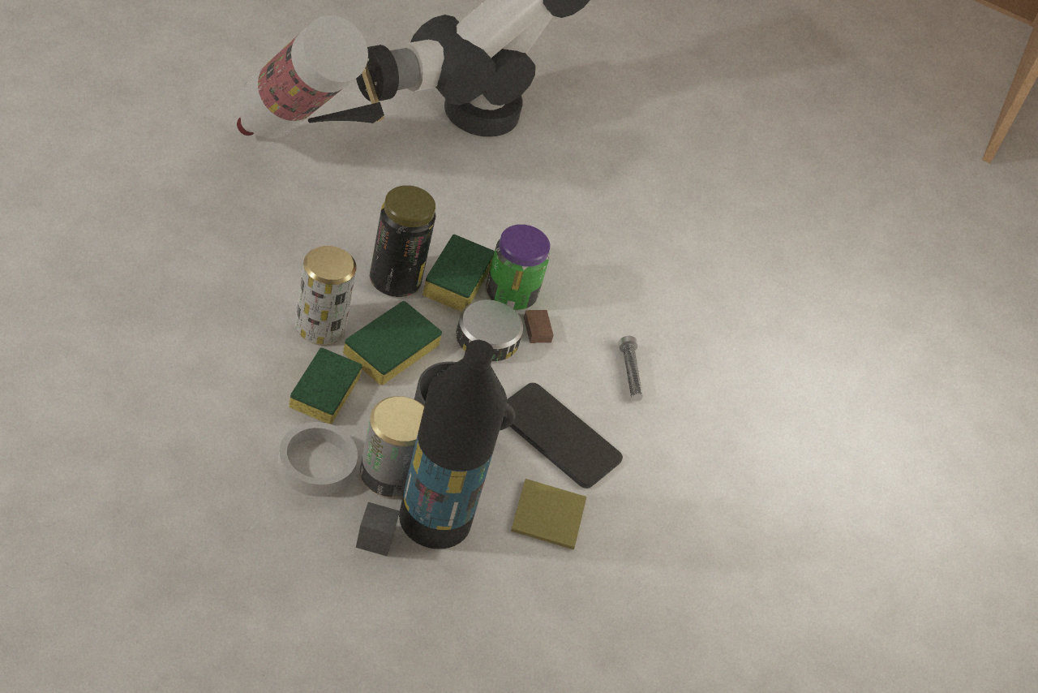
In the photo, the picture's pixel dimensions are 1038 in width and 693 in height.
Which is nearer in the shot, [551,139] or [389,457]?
[389,457]

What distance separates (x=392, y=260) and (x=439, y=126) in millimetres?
367

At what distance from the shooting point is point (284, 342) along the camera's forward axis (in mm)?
2134

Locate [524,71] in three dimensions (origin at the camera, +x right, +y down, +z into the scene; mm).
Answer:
(8, -397, 2406)

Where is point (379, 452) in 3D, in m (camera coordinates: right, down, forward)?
(-0.162, 0.124, 1.945)

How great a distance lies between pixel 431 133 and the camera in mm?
2448

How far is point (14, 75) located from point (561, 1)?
0.782 meters

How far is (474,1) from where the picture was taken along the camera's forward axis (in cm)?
267.6

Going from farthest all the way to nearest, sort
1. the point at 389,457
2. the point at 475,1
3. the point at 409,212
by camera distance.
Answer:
the point at 475,1 > the point at 409,212 > the point at 389,457

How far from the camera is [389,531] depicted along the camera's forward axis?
1.919 metres

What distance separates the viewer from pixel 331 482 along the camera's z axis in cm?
197.4

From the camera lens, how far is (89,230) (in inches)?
86.44

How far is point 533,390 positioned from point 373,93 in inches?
18.68

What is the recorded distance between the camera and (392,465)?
6.410 ft

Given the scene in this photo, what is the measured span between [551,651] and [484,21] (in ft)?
2.983

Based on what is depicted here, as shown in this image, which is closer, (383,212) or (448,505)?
(448,505)

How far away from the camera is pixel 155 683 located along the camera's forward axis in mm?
1787
